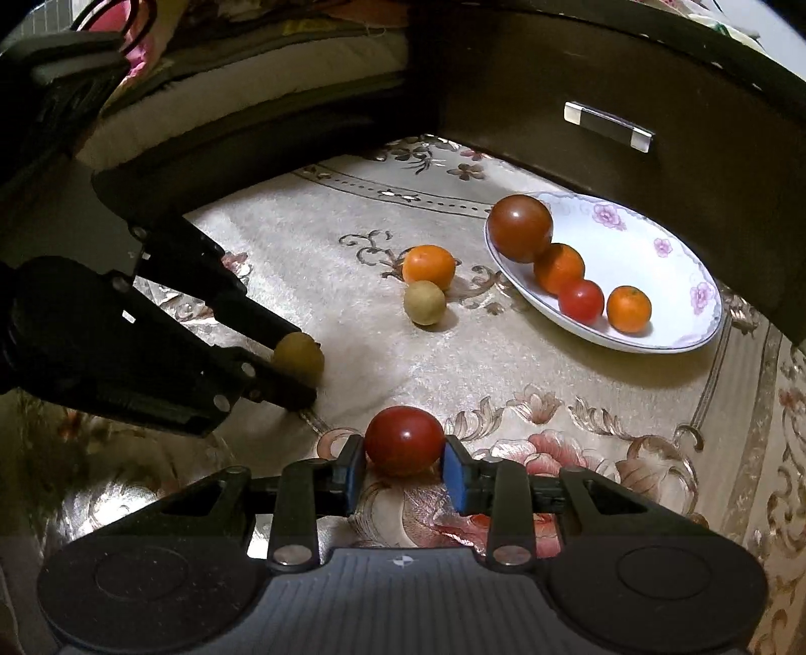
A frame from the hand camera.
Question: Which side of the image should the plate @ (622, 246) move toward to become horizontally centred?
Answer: left

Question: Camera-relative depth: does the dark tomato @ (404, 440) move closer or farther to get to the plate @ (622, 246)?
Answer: farther

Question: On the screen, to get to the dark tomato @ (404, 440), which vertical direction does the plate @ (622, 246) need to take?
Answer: down

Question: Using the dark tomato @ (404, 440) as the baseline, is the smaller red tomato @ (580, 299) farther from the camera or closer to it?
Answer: farther

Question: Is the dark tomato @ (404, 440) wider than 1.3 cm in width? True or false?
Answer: true

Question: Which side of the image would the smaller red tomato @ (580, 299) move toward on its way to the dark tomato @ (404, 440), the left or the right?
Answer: left

